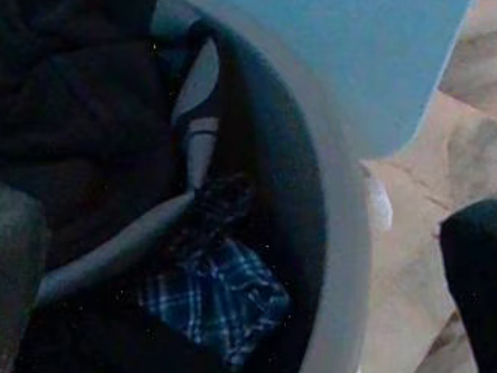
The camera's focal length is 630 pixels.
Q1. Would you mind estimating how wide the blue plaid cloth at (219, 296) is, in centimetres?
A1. I'd put it at 4.8 centimetres.

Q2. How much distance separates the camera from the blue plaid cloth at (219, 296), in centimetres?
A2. Somewhere near 26.3 centimetres.

